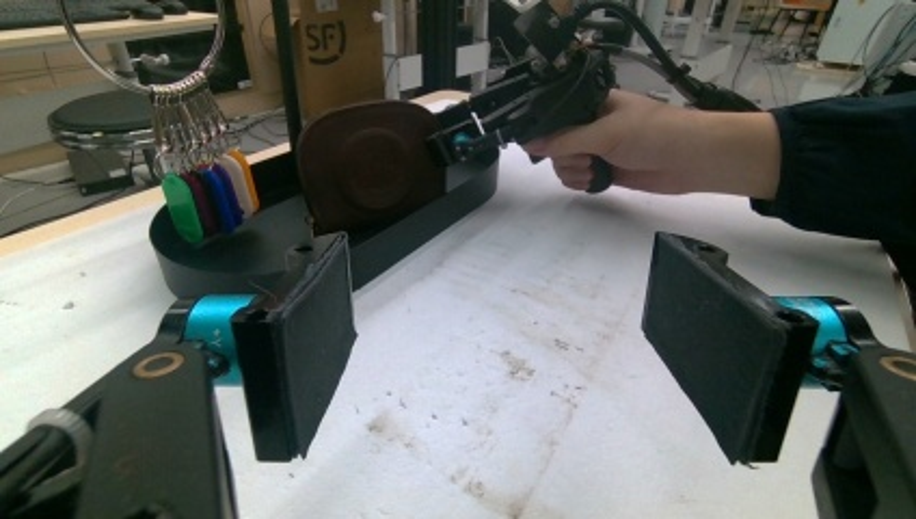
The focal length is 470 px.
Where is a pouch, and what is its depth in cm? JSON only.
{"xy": [368, 163], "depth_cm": 31.8}
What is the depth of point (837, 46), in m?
3.052
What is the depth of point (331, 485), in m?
0.185
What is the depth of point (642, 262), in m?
0.327
